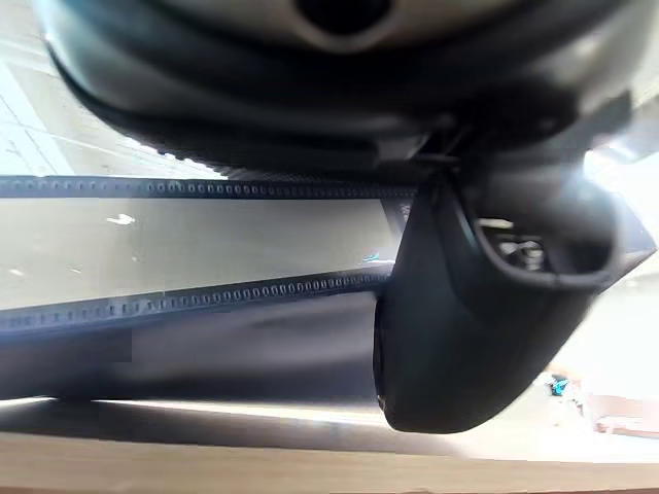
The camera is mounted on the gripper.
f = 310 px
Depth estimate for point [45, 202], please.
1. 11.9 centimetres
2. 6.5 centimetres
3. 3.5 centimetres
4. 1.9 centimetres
2.
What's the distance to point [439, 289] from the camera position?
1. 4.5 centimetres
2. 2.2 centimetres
1.
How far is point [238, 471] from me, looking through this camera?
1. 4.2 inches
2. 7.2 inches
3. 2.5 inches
3.
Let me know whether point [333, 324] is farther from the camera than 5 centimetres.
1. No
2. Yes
2.
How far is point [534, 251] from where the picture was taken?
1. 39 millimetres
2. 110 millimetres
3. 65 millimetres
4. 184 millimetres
1.
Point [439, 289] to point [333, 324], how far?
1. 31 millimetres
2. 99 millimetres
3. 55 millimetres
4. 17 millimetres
1.
